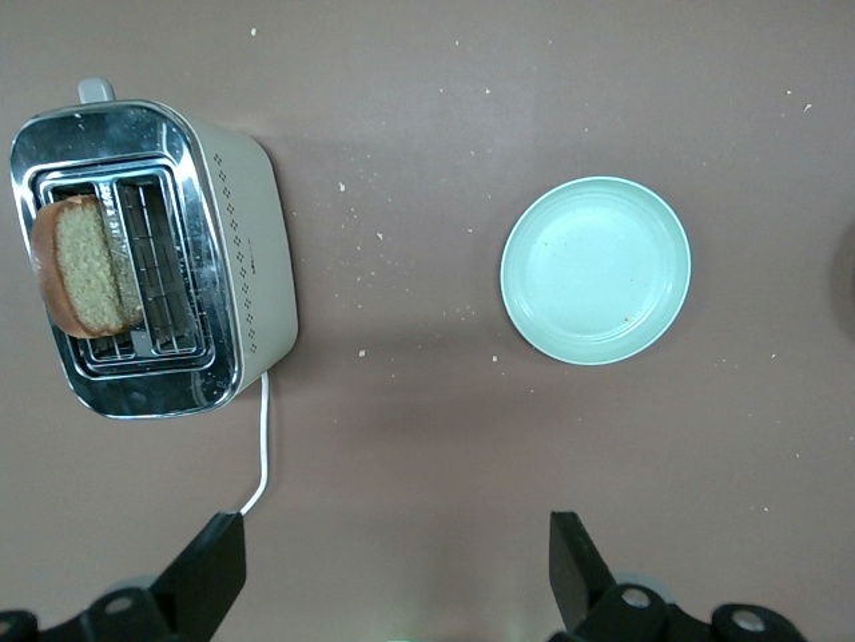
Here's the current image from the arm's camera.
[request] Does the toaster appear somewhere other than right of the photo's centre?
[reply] yes
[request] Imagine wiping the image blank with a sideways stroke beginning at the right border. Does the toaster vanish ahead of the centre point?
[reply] no
